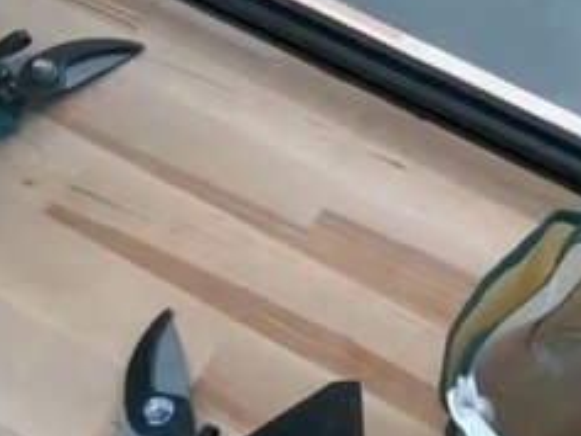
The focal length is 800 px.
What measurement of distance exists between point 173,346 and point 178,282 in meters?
0.03

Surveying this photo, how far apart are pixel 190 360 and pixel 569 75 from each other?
48.26 inches

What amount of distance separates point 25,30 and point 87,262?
135 millimetres

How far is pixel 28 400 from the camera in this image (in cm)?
38.5

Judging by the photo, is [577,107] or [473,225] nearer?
[473,225]

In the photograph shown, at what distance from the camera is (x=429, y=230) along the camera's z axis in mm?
394

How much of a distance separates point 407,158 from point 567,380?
142mm

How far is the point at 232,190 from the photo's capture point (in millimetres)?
419

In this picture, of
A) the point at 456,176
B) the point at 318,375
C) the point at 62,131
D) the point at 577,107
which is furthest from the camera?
the point at 577,107

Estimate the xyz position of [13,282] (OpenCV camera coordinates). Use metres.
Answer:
(-0.126, 0.031, 0.412)

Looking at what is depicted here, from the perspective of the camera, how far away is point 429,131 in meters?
0.42

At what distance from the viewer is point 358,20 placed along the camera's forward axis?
444 mm

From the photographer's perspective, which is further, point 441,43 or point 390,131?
point 441,43

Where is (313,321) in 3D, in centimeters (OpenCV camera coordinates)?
(1.2, 4.9, 38.2)

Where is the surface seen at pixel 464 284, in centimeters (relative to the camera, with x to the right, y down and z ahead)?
(8.4, 3.2, 37.9)

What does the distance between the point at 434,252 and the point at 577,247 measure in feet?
0.49

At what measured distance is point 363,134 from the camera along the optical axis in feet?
1.39

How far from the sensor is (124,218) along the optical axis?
1.379 ft

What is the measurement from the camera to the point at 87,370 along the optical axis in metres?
0.39

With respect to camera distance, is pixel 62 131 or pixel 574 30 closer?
pixel 62 131

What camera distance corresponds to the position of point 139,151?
43.6cm

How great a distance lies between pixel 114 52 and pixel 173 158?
7.3cm

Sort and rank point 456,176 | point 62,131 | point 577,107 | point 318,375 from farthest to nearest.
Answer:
1. point 577,107
2. point 62,131
3. point 456,176
4. point 318,375
